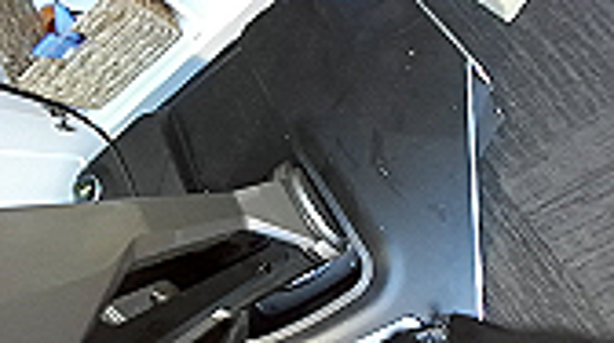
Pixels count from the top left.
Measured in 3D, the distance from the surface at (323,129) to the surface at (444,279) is 0.233 m.
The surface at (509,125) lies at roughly 0.606 m from the camera.
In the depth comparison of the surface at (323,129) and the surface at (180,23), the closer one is the surface at (323,129).
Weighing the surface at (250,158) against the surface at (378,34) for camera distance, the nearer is the surface at (378,34).
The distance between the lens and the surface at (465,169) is 0.364 m.
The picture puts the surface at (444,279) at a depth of 0.359 m.
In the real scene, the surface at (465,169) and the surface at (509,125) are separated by 0.334 m, point to point.
